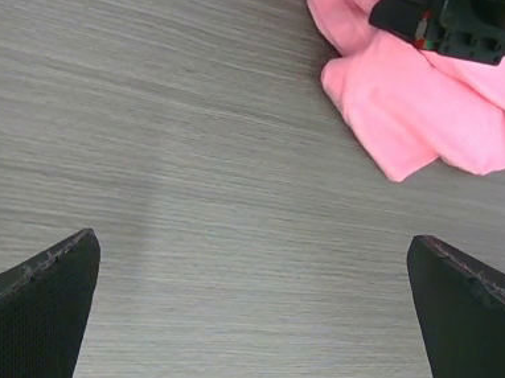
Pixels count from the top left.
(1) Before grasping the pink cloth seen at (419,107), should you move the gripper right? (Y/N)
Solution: Y
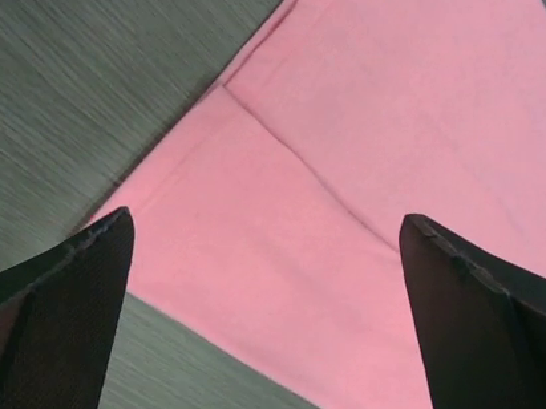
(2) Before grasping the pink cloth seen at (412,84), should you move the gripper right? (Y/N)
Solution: Y
